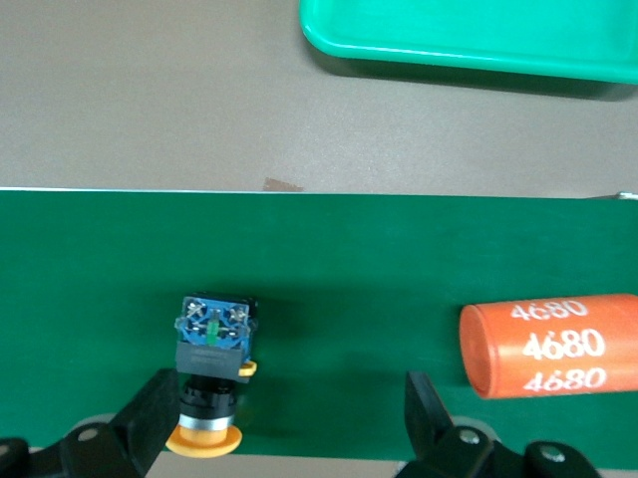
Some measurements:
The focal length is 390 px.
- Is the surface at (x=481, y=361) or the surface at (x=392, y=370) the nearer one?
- The surface at (x=481, y=361).
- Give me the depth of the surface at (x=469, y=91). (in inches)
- 10.8 inches.
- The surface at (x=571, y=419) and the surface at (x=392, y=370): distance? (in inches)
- 4.0 inches.
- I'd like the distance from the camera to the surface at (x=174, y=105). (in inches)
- 11.1 inches.
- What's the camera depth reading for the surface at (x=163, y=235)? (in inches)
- 8.4 inches.
